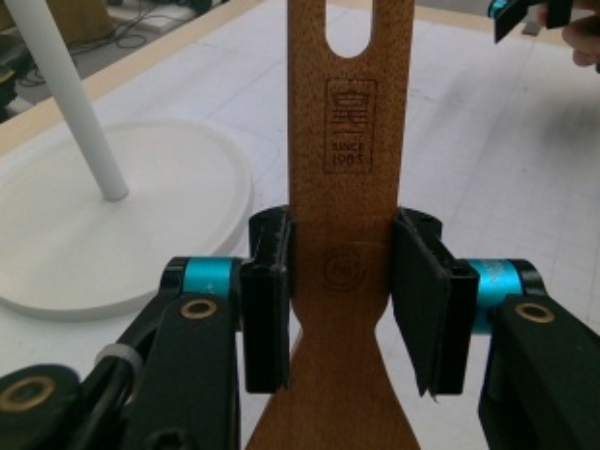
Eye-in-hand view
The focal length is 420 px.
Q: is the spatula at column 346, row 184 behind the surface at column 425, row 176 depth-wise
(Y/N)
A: N
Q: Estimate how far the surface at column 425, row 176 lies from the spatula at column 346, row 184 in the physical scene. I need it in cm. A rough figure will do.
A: The straight-line distance between the spatula at column 346, row 184 and the surface at column 425, row 176 is 27cm.
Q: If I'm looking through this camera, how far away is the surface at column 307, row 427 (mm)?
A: The range from the camera to the surface at column 307, row 427 is 102mm.
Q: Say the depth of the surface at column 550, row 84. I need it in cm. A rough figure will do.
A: The surface at column 550, row 84 has a depth from the camera of 44cm.
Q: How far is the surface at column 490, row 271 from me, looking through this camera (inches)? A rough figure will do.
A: The depth of the surface at column 490, row 271 is 3in.
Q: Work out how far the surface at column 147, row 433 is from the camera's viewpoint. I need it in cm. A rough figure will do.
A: From the lens, the surface at column 147, row 433 is about 5cm away.
